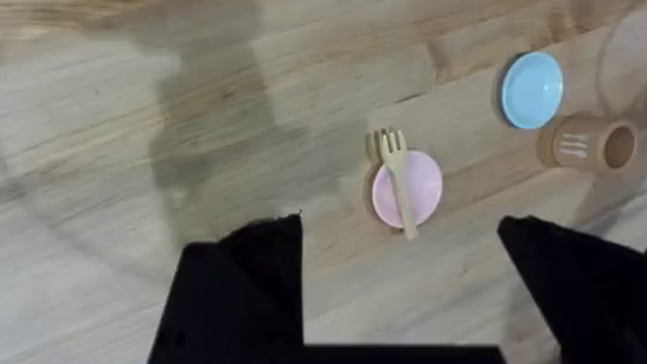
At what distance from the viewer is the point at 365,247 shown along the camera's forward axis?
1.460 feet

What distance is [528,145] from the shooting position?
0.494 metres

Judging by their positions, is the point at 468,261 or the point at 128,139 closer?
the point at 128,139

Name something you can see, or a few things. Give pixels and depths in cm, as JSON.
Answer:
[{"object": "pink plate", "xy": [424, 185], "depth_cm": 44.8}]

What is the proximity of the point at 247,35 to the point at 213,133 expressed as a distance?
87mm

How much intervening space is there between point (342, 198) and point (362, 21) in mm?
164

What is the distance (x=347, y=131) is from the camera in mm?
414

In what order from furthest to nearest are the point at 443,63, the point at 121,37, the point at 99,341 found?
the point at 443,63
the point at 99,341
the point at 121,37

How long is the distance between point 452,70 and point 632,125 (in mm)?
199

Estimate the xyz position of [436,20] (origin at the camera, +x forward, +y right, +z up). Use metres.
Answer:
(0.425, 0.108, 0.155)

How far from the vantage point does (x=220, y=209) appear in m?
0.384

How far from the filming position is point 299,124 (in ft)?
1.297

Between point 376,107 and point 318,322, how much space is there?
225 mm

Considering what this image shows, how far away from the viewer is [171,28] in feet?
1.126

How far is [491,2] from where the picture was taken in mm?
442

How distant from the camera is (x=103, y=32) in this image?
1.071 feet

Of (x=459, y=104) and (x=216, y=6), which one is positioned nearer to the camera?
(x=216, y=6)

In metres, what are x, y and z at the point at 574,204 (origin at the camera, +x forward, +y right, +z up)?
(0.537, 0.303, -0.028)
